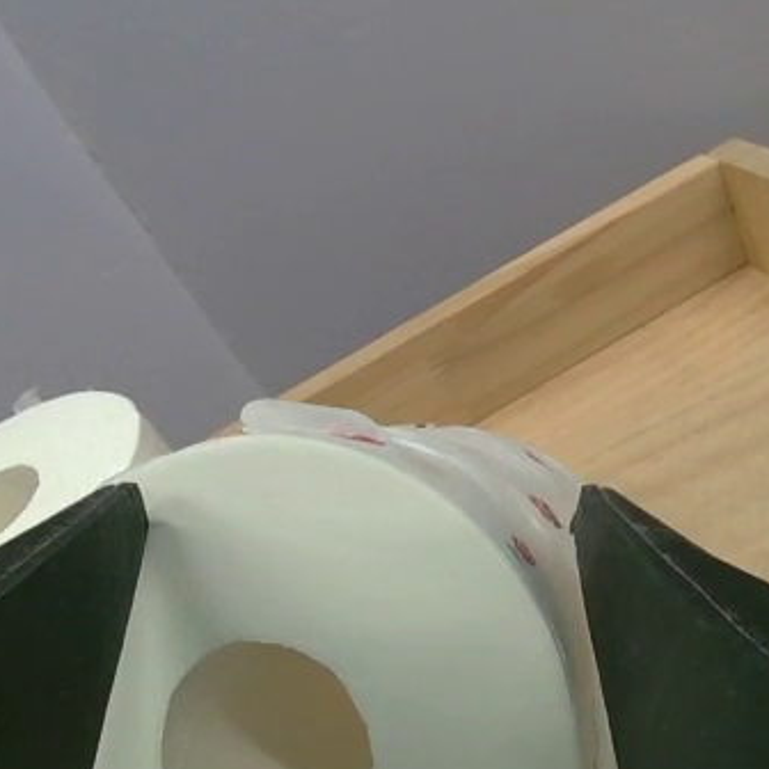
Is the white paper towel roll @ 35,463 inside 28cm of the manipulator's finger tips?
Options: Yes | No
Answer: Yes
